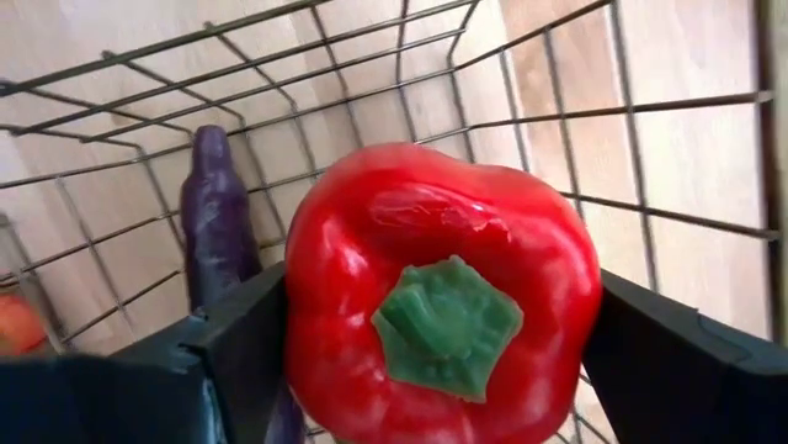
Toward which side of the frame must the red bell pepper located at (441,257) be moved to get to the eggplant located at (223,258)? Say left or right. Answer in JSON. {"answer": "left"}
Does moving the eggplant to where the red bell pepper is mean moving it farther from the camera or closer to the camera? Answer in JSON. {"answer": "closer"}
